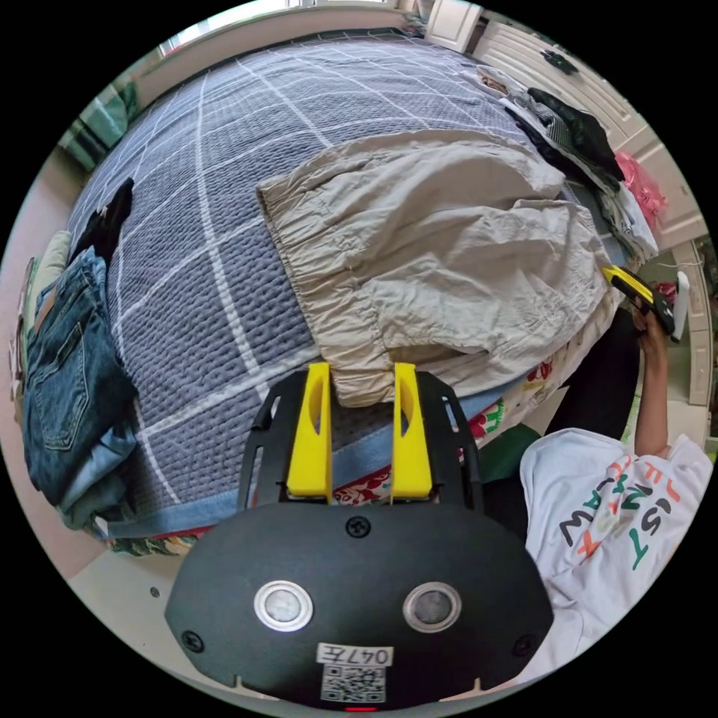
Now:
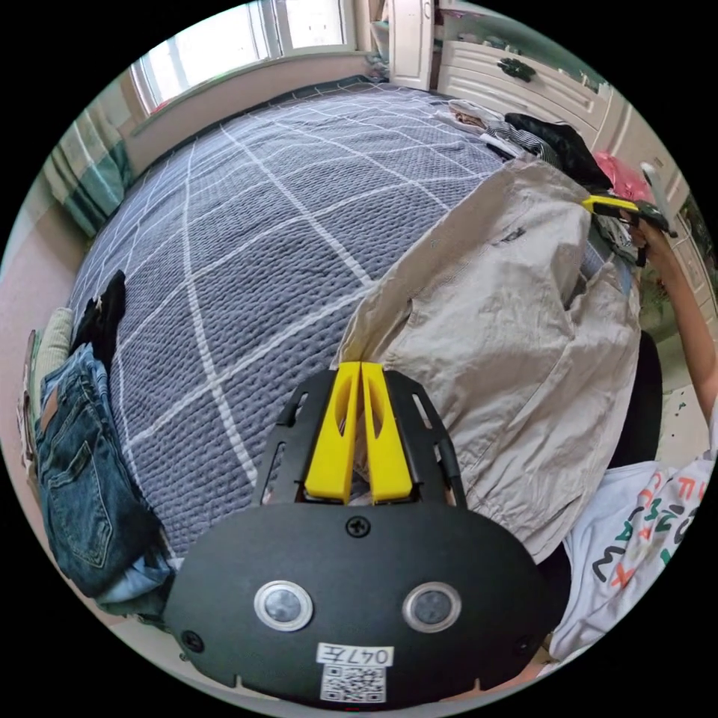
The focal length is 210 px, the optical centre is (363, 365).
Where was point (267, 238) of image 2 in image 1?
[276, 143]
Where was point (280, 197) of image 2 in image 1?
[291, 116]
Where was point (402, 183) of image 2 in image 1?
[407, 117]
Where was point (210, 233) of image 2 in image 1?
[222, 141]
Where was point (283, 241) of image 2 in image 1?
[289, 145]
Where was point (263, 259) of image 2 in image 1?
[270, 158]
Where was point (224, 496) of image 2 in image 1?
[201, 341]
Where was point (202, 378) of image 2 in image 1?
[201, 243]
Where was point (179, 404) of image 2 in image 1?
[176, 268]
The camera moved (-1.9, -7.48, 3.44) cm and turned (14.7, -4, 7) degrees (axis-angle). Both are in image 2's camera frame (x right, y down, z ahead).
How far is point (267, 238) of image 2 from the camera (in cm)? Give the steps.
Same point in image 1: (276, 143)
Lens distortion: too large to triangulate
Depth by eye ≈ 21.7 cm
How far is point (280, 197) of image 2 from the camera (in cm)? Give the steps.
Same point in image 1: (291, 116)
Lens distortion: too large to triangulate
Depth by eye ≈ 24.5 cm
